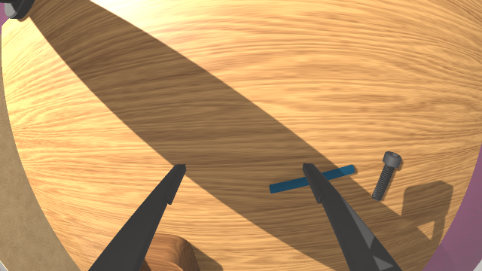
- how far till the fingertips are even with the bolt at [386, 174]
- 1.5cm
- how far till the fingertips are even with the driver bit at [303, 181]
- 2.3cm
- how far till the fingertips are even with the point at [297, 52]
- 3.8cm
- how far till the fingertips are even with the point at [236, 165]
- 3.4cm
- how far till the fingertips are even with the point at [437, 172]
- 2.2cm
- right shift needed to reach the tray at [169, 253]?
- no
